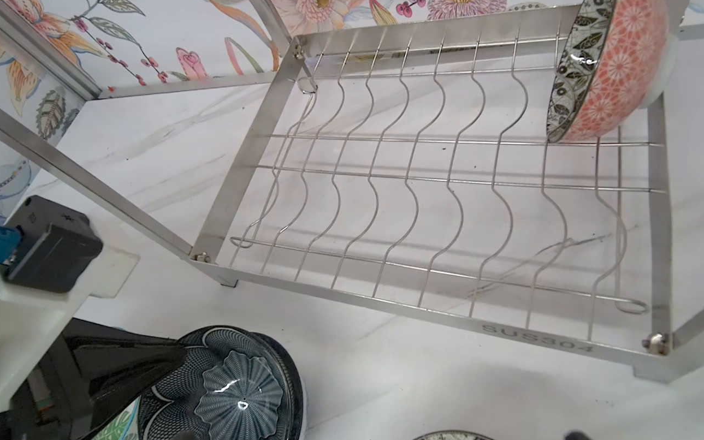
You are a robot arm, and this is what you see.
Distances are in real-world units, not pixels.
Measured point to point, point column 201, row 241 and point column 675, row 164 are 423 mm apart.
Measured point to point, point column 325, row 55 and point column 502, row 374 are 388 mm apart.
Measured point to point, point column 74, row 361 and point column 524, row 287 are 308 mm apart.
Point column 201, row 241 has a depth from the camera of 356 mm.
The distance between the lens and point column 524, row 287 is 287 mm.
